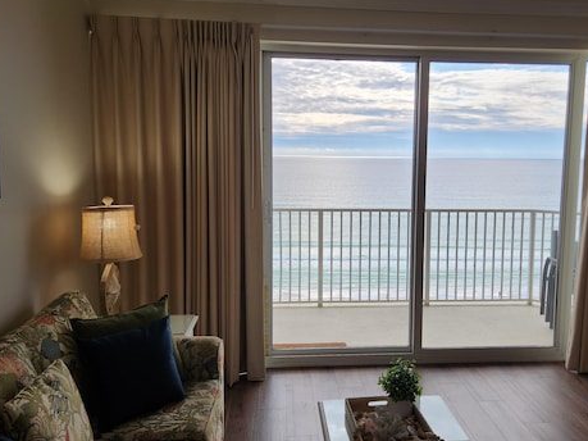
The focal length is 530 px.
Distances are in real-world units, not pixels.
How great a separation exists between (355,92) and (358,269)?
193cm

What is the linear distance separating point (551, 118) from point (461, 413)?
2.29 m

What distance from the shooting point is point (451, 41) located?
11.9ft

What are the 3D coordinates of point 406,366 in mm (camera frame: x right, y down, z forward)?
(491, 631, 2252)

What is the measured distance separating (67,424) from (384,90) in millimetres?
3011

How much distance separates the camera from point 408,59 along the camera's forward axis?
149 inches

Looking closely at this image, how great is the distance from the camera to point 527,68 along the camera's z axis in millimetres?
3831

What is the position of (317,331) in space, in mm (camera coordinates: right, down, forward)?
(213, 991, 4705)

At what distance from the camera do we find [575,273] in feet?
12.3

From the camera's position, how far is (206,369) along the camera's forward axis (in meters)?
2.68

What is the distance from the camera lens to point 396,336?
4.59 metres

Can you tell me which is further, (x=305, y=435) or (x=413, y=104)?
(x=413, y=104)

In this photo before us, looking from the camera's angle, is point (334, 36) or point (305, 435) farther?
point (334, 36)

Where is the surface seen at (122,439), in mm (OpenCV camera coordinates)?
(-679, 870, 2162)

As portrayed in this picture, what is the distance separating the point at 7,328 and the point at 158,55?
189 centimetres

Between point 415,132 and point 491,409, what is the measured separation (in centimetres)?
197

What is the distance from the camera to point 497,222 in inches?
198

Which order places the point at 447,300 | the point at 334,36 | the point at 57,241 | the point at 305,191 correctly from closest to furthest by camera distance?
the point at 57,241
the point at 334,36
the point at 305,191
the point at 447,300

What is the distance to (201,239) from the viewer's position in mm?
3611

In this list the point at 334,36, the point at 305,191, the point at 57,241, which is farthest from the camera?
the point at 305,191

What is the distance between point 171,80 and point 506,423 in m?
3.01

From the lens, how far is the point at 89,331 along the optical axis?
7.70 ft
